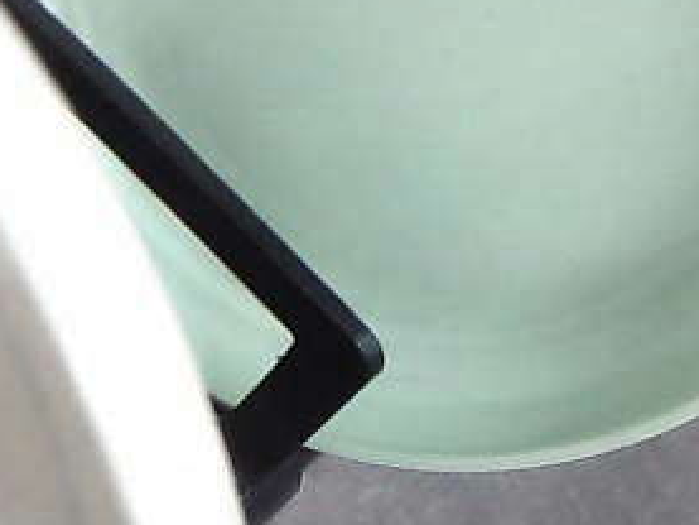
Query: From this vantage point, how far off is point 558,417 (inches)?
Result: 9.3 inches
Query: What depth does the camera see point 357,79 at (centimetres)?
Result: 25.1 centimetres
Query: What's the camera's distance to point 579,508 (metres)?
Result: 0.298 metres
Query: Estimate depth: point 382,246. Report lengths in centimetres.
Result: 25.4 centimetres
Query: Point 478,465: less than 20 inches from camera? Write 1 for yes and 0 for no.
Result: 1
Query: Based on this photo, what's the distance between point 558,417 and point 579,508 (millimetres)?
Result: 71 millimetres
